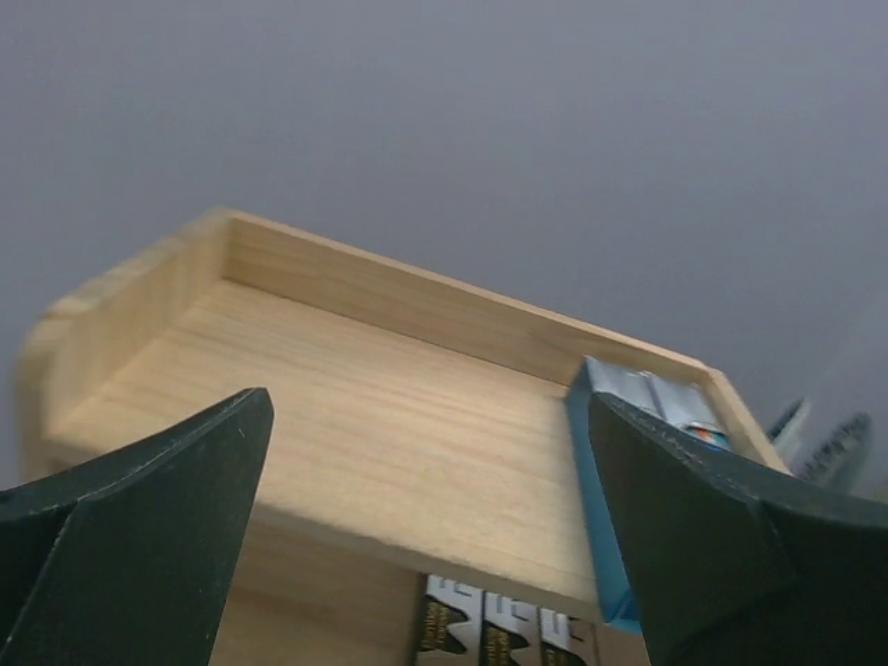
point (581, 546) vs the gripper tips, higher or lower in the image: lower
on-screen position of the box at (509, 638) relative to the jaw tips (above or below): below
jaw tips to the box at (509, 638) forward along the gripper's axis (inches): 0.3
